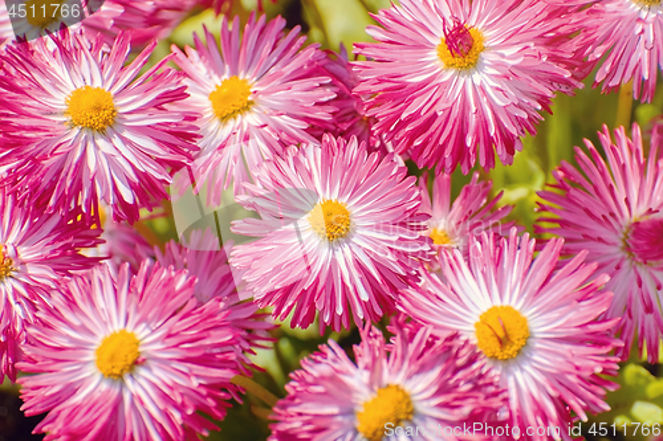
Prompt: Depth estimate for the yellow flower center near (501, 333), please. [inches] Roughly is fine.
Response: 7 inches

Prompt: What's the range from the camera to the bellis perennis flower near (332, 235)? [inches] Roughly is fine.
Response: 7 inches

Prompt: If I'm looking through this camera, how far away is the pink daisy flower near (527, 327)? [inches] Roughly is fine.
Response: 7 inches

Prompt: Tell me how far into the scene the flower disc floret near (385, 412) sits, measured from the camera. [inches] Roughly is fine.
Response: 7 inches

